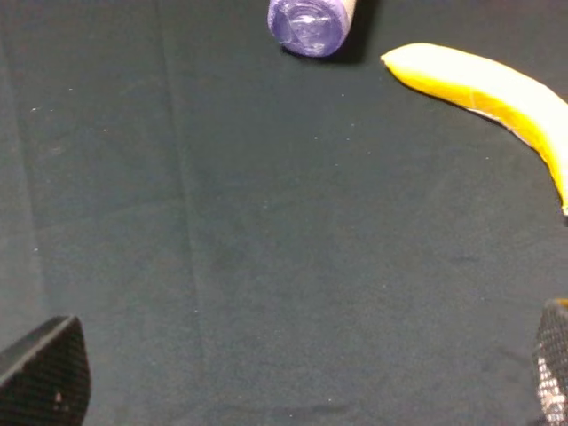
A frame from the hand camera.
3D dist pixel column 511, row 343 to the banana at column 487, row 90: 17.9 centimetres
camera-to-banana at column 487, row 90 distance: 39.6 centimetres
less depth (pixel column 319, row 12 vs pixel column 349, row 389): pixel column 349, row 389
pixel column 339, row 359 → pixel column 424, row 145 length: 17.2 centimetres
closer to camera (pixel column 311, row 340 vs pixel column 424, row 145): pixel column 311, row 340
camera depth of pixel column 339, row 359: 33.4 centimetres
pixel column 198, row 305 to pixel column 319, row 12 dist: 23.1 centimetres
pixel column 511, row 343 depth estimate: 34.0 centimetres
